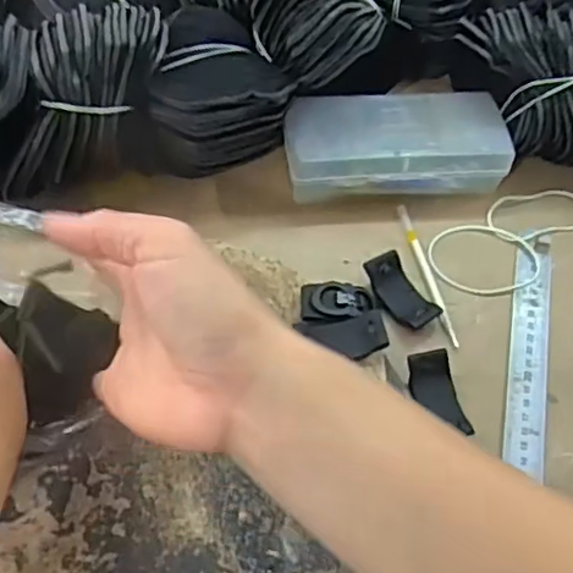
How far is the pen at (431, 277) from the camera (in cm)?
49.8
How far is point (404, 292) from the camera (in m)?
0.47
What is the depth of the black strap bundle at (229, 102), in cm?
51.4
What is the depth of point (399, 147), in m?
0.51
